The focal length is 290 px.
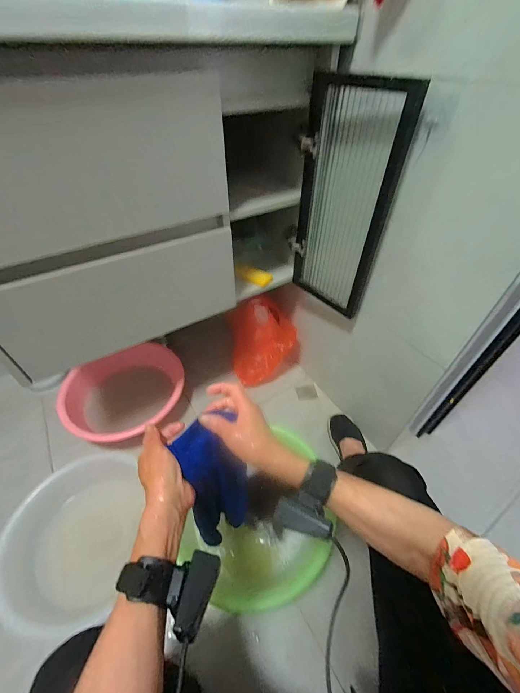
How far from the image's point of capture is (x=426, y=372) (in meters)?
0.605

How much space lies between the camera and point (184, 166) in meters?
0.503

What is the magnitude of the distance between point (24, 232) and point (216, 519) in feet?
1.945

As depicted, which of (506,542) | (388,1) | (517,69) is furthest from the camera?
(506,542)

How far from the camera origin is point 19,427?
86.1 cm

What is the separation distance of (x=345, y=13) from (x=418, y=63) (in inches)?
6.15

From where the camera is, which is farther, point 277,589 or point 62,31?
point 277,589

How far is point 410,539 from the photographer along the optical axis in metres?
0.301

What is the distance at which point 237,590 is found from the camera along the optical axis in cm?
61.0

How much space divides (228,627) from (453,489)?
682mm

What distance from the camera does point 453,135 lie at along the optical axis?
407 mm

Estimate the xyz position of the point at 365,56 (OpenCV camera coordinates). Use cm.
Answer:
(17.0, -46.8, 46.6)

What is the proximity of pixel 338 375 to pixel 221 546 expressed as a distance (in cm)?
52.8

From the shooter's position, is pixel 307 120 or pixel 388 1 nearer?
pixel 388 1

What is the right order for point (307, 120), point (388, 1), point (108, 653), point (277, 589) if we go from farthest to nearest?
point (277, 589) > point (307, 120) > point (388, 1) > point (108, 653)

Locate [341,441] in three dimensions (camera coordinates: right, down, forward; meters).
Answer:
(0.230, 0.269, 0.814)

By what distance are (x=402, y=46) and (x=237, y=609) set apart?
40.44 inches

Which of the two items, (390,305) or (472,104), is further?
(390,305)

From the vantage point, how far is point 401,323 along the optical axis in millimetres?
603

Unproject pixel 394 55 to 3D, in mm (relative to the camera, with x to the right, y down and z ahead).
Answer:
(203, -438, 435)

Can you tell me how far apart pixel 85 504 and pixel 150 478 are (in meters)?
0.446

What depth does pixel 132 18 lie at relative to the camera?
1.183ft

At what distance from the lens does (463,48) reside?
0.366 metres
